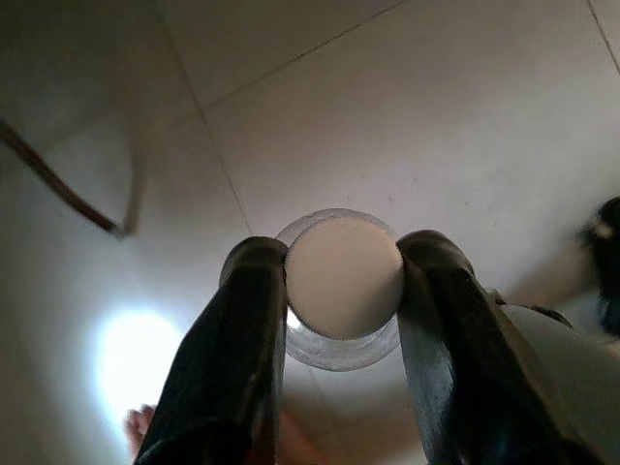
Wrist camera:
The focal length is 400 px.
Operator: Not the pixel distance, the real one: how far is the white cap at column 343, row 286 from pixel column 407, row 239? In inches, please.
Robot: 0.8
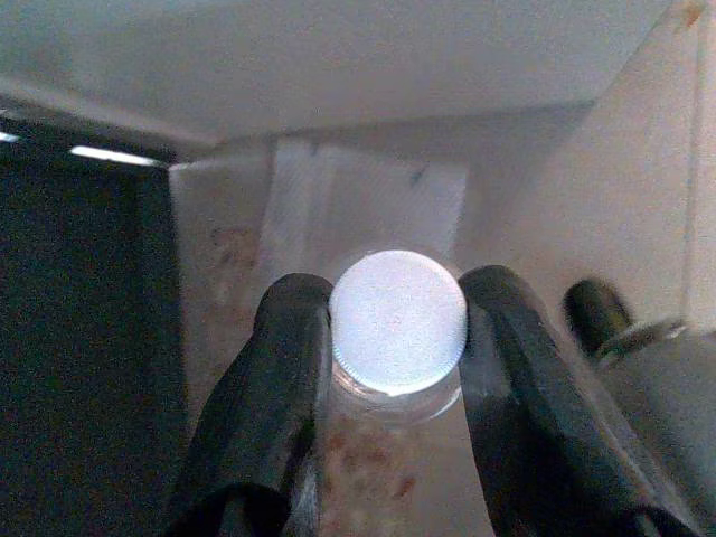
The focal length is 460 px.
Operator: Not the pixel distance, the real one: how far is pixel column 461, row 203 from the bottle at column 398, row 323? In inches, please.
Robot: 21.9
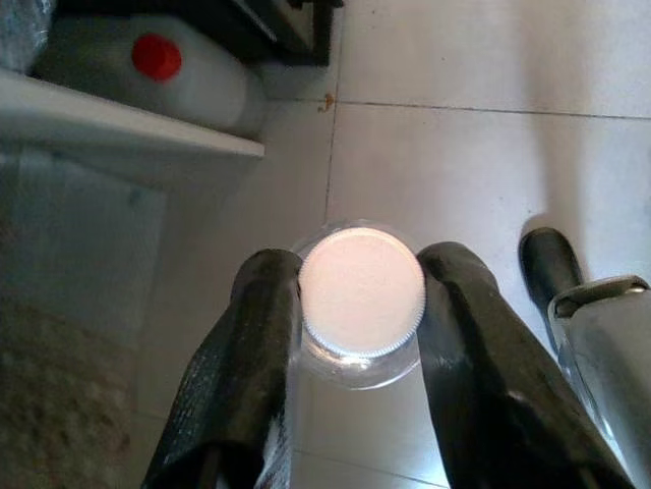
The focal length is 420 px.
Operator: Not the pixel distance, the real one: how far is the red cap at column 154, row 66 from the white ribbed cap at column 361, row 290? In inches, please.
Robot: 17.4
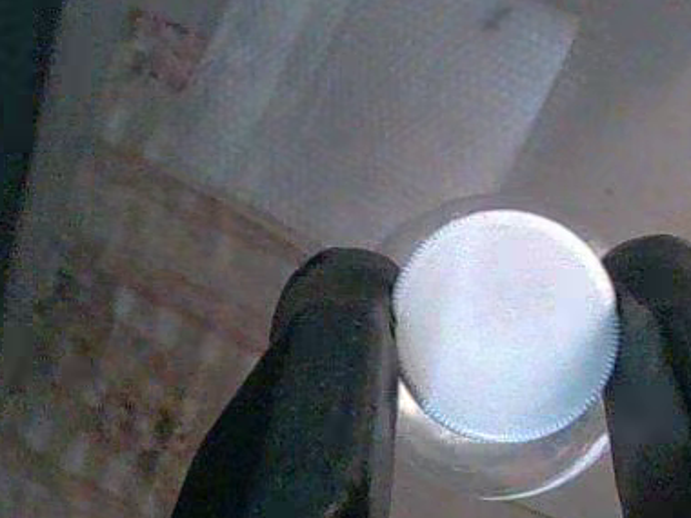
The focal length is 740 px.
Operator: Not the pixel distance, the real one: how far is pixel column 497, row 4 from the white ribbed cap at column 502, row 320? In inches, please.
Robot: 22.4
